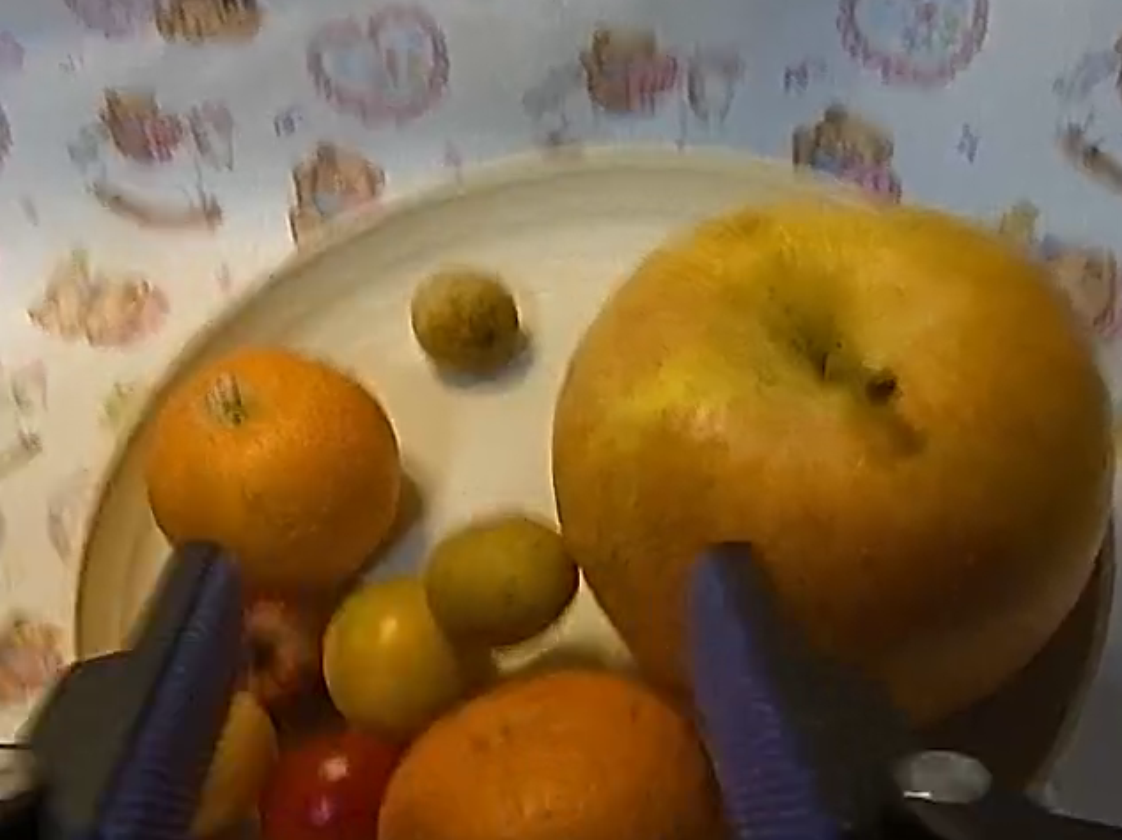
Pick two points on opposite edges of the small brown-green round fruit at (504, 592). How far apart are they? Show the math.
Actual size ≈ 2.0 cm
Opposite edges: (480, 521), (520, 640)
Size in the image = √((520 - 480)² + (640 - 521)²) = 126 px
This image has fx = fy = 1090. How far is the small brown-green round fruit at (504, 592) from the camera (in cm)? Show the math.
Distance from the camera = focal length · actual size / size in the image = 1090 · 2.0 / 126 = 17.3 cm
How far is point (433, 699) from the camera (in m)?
0.168
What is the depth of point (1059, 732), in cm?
13.5
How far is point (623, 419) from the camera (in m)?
0.143
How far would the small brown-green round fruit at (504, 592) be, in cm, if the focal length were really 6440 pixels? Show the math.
Distance from the camera = focal length · actual size / size in the image = 6440 · 2.0 / 126 = 102.2 cm
